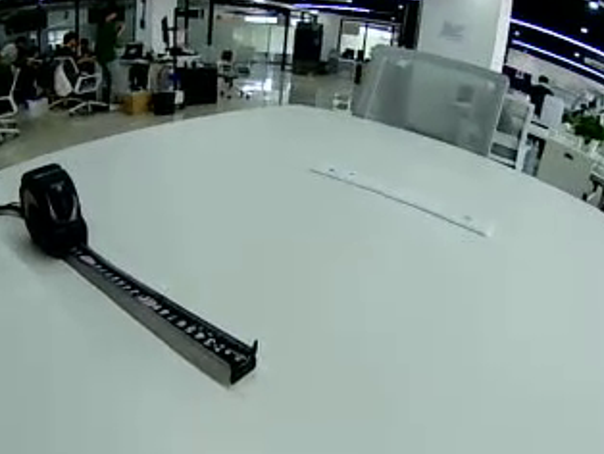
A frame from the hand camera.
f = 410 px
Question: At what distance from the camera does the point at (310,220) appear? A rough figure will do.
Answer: 20 in

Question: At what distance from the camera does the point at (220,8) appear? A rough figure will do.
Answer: 233 in

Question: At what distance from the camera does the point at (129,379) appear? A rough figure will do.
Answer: 9 in

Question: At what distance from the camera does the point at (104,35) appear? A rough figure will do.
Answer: 196 in

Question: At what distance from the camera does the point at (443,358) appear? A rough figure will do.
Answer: 12 in

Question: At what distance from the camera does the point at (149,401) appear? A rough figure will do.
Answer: 9 in

